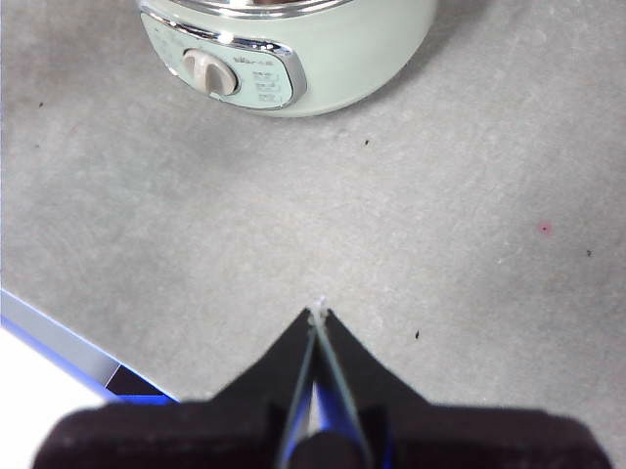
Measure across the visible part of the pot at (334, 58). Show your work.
Actual size ≈ 19.5 cm
Opposite edges: (160, 59), (410, 59)
Apparent size = 410 - 160 = 250 px
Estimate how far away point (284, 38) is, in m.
0.272
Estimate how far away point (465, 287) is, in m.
0.345
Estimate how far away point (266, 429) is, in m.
0.055
